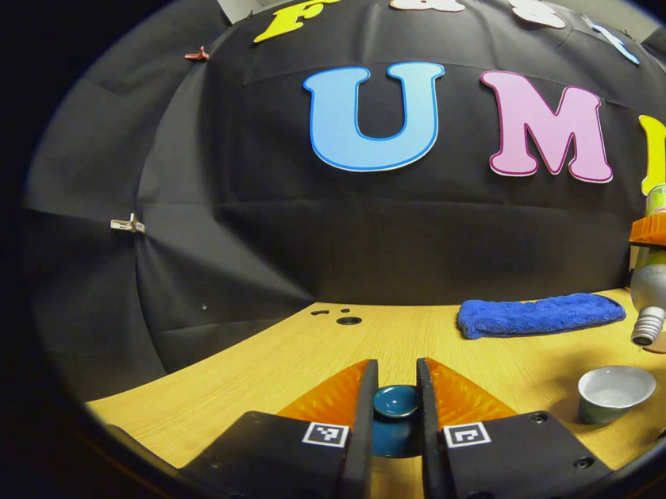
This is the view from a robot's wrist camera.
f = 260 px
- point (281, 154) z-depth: 23 inches
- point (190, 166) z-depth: 23 inches
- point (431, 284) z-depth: 22 inches
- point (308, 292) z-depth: 26 inches
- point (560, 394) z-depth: 6 inches
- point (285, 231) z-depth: 25 inches
